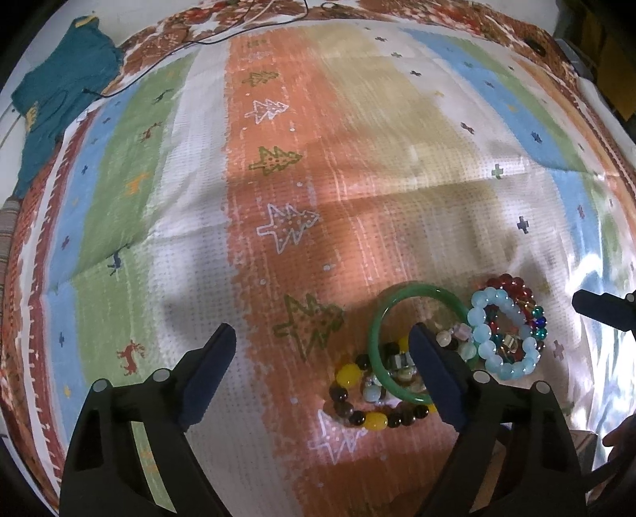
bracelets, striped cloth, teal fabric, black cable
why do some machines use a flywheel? a flywheel stores spinning energy so the machine runs more smoothly.
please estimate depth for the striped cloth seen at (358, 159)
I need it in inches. 6.9 inches
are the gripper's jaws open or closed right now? open
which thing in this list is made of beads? bracelets
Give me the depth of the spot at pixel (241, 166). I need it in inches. 6.9 inches
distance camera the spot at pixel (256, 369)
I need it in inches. 5.1 inches
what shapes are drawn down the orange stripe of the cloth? there's a row of outlined christmas tree and star-like shapes in white and green.
